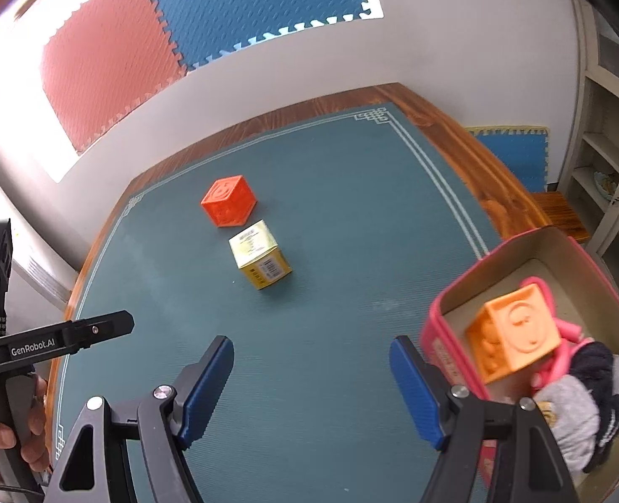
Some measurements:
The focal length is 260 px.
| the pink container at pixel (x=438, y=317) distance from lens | 150 millimeters. |
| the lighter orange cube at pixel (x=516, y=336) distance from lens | 126 millimeters. |
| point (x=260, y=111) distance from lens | 700 millimeters. |
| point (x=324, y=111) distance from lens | 577 millimeters. |
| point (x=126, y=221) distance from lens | 548 millimeters. |
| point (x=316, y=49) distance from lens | 568 millimeters. |
